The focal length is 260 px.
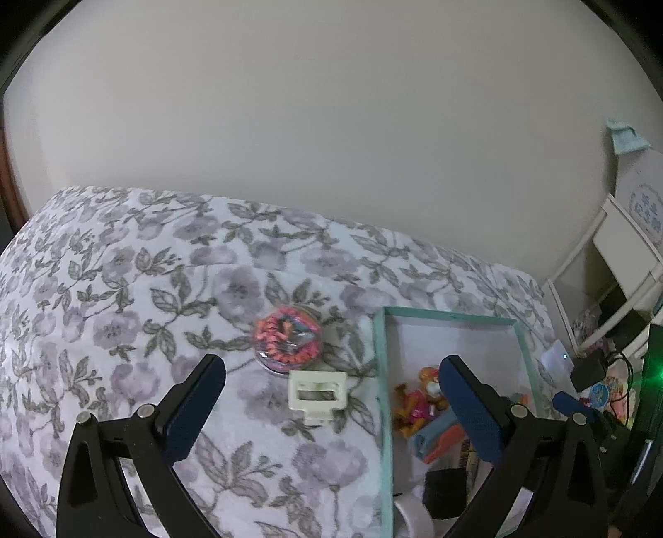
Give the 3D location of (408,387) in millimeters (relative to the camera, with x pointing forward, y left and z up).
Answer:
(251, -84, -112)

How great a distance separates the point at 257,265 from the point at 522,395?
0.395 m

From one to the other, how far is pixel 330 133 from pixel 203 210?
239 mm

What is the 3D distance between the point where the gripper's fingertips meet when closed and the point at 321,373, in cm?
10.1

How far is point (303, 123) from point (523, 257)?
50.6 cm

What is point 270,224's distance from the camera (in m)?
0.381

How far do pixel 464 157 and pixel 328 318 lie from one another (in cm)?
32.6

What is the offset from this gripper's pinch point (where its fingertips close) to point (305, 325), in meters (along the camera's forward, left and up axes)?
(0.122, 0.025, -0.006)

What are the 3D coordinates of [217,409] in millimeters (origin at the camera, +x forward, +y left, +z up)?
(205, 107, -118)

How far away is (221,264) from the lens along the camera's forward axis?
31.8 cm

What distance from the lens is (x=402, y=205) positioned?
1.326 ft

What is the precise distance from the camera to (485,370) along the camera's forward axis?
277 millimetres

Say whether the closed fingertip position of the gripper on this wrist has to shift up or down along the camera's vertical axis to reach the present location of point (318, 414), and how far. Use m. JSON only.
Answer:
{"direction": "down", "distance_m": 0.079}

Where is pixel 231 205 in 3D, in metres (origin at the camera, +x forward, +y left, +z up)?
(0.395, 0.169, 0.134)

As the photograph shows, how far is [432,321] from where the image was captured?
0.989 ft

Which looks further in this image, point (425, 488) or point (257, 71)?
point (257, 71)

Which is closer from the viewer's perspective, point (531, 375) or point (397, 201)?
point (531, 375)

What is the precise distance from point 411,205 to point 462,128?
16.0 cm

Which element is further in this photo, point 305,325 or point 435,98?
point 435,98

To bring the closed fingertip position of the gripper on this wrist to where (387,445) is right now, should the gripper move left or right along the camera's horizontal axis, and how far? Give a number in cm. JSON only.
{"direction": "right", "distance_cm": 5.0}

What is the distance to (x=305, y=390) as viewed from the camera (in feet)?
0.758

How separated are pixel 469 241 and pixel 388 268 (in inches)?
7.91

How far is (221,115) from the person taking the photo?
321mm

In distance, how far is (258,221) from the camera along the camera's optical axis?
1.253 feet

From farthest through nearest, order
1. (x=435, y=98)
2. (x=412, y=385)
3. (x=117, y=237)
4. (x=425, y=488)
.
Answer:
(x=117, y=237), (x=435, y=98), (x=412, y=385), (x=425, y=488)

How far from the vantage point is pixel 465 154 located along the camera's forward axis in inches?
12.80

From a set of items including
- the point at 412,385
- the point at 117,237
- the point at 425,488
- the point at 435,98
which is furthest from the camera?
the point at 117,237
